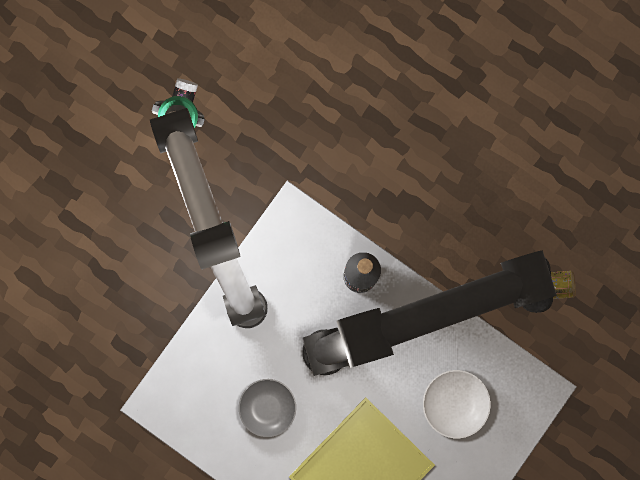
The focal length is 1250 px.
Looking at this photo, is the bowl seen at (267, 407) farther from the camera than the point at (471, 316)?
Yes
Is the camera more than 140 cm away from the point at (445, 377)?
Yes
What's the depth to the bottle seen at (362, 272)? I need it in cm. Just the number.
253
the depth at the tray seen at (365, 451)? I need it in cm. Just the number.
279
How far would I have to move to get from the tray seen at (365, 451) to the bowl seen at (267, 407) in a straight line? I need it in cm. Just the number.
24
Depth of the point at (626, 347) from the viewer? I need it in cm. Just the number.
366
